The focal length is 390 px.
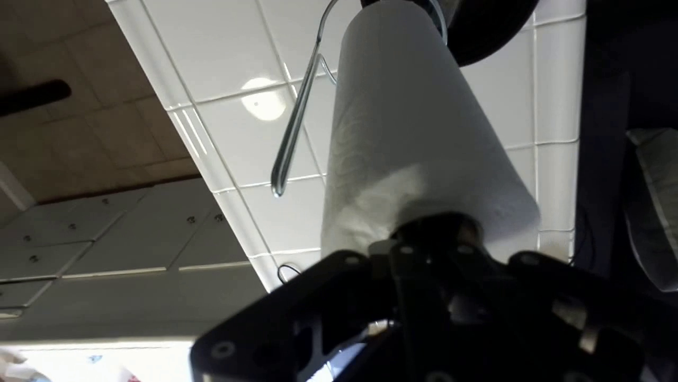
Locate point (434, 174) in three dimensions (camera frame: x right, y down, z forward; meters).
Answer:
(0.033, -0.007, 0.141)

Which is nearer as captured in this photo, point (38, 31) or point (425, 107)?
point (425, 107)

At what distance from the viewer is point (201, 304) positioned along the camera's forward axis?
3.526ft

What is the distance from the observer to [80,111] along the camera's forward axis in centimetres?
181.5

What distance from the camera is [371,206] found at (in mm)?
149

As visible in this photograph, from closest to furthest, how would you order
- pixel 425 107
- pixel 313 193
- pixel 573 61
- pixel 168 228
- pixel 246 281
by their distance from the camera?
pixel 425 107 → pixel 573 61 → pixel 313 193 → pixel 246 281 → pixel 168 228

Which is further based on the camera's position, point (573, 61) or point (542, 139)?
point (542, 139)

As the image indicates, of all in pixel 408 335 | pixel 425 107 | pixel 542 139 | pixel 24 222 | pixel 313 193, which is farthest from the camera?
pixel 24 222

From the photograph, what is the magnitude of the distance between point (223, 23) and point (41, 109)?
6.162ft

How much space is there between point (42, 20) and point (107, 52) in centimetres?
28.2

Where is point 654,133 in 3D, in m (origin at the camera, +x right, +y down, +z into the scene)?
(0.726, -0.136, 0.906)

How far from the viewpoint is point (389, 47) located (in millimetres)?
208

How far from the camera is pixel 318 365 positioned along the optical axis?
107mm

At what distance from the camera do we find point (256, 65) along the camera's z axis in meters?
0.522

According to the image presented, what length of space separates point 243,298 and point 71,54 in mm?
1380

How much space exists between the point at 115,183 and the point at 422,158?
2239 millimetres

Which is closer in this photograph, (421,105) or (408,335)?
(408,335)

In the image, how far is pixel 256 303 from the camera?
10.0cm

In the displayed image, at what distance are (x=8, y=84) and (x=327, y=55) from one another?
204.5 centimetres

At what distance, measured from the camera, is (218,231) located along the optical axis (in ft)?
4.492

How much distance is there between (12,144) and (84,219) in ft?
2.205

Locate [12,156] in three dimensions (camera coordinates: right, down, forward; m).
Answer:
(-1.766, -0.191, 2.085)

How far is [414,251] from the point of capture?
0.416 ft
